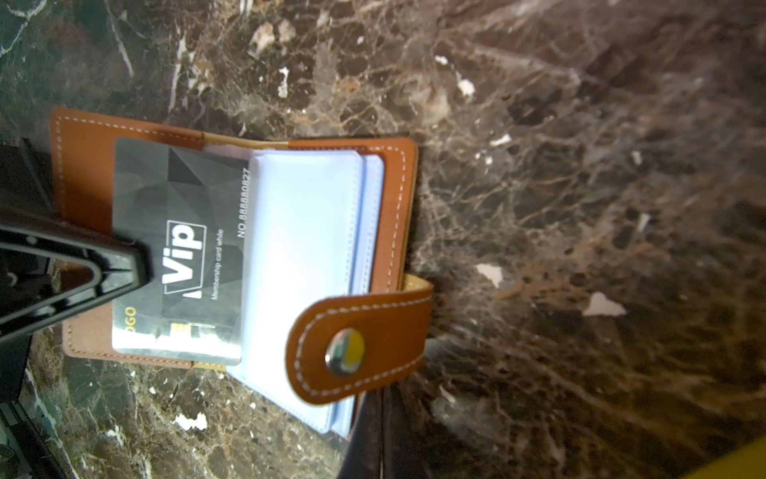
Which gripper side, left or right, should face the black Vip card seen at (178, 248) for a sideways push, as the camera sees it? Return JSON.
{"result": "left"}
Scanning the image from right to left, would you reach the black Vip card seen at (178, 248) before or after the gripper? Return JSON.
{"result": "after"}
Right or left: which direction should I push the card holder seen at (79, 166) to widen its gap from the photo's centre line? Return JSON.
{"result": "left"}
